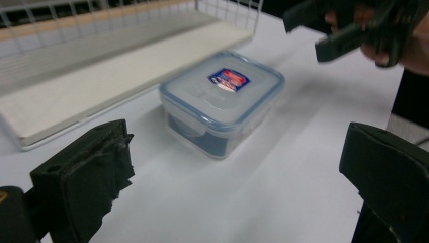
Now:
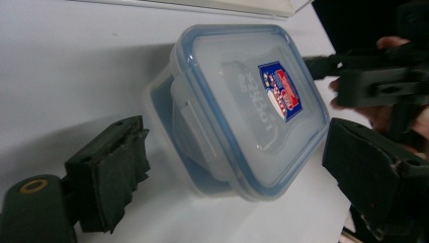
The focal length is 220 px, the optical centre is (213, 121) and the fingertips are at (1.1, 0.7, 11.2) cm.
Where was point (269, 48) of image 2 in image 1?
[215, 65]
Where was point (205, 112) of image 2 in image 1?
[182, 108]
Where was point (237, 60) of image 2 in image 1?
[193, 81]
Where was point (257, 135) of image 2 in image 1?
[216, 105]
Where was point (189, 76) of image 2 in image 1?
[168, 99]
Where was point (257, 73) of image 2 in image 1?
[207, 80]
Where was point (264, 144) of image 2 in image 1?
[222, 107]
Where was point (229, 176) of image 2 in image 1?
[205, 128]
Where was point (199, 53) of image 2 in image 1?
[170, 89]
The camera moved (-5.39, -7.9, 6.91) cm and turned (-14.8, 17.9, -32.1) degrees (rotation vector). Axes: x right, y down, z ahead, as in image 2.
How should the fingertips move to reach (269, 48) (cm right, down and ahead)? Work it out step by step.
Match in image 1: (215, 65)
Lens distortion: small
Corrected for the turn = (215, 65) rotated by (14.8, -17.9, 32.1) degrees = (196, -10)
Disparity in x = 196 - 269 = -73 px
Pixels from centre = 196 - 213 = -17 px
Depth = (focal length * move right - pixels from centre * move ahead) / disparity = (220 * (-5.39) - (-17) * 6.91) / (-73) = (-1185.8 - (-117.47)) / (-73) = -1068.33 / (-73) = 14.6 cm
Right of the camera = (x - centre x) * depth / focal length = (269 - 213) * 14.6 / 220 = 3.7 cm
Down from the camera = (y - centre y) * depth / focal length = (48 - 121) * 14.6 / 220 = -4.8 cm
From the fingertips = (right, down, depth) - fingertips = (3.7, -4.8, 14.6) - (1.1, 0.7, 11.2) = (2.6, -5.5, 3.4) cm
Is that point where the fingertips would close? no
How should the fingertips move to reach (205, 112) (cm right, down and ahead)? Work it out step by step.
Match in image 1: (182, 108)
Lens distortion: small
Corrected for the turn = (182, 108) rotated by (14.8, -17.9, 32.1) degrees = (137, 9)
Disparity in y = 9 - 112 = -103 px
Pixels from centre = 9 - 121 = -112 px
Depth = (focal length * move down - pixels from centre * move ahead) / disparity = (220 * (-7.9) - (-112) * 6.91) / (-103) = (-1738 - (-773.92)) / (-103) = -964.08 / (-103) = 9.4 cm
Right of the camera = (x - centre x) * depth / focal length = (205 - 213) * 9.4 / 220 = -0.3 cm
Down from the camera = (y - centre y) * depth / focal length = (112 - 121) * 9.4 / 220 = -0.4 cm
From the fingertips = (right, down, depth) - fingertips = (-0.3, -0.4, 9.4) - (1.1, 0.7, 11.2) = (-1.4, -1.1, -1.8) cm
Is that point where the fingertips would close? maybe
